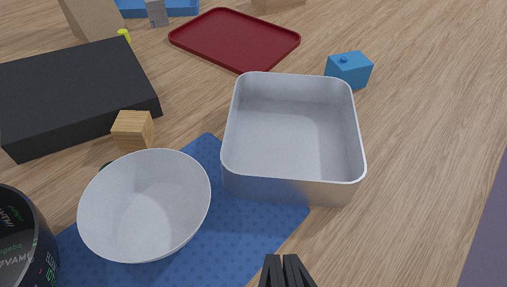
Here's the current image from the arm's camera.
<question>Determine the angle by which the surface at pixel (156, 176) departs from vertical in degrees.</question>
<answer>25 degrees</answer>
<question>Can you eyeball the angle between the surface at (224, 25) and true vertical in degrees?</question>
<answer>90 degrees</answer>
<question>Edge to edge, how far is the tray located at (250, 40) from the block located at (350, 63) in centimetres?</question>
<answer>10 cm</answer>
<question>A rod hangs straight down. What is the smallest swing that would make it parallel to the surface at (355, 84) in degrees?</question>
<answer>0 degrees</answer>
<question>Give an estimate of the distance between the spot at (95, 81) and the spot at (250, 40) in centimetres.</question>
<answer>32 cm</answer>
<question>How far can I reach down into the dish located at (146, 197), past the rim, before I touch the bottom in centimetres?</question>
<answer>5 cm</answer>
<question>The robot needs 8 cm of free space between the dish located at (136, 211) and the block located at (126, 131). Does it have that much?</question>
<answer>nope</answer>
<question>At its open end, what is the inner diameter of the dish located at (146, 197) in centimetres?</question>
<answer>14 cm</answer>
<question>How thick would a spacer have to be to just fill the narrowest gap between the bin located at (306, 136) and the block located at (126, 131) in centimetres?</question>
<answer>12 cm</answer>
